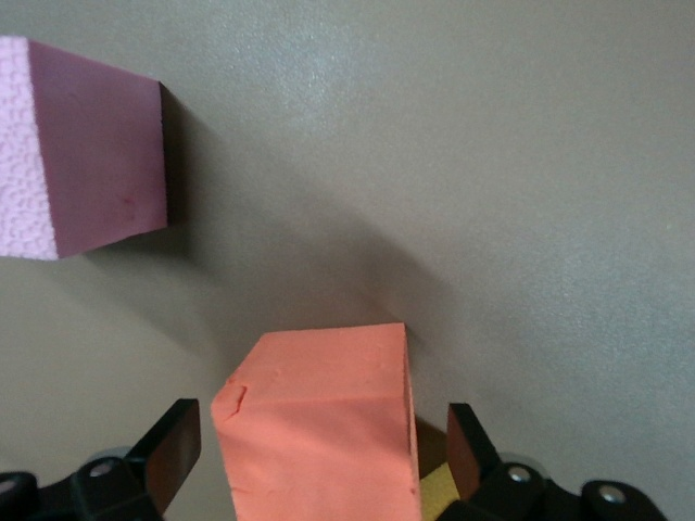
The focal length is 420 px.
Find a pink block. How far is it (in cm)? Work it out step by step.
Location: (80, 119)
Opposite edges: (83, 58), (83, 251)
Apparent size = 251 - 58 = 193 px
Actual size ≈ 6.0 cm
Depth = focal length · actual size / apparent size = 420 · 6.0 / 193 = 13.1 cm
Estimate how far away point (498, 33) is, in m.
0.150
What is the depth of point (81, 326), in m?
0.201
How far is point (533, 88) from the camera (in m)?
0.153
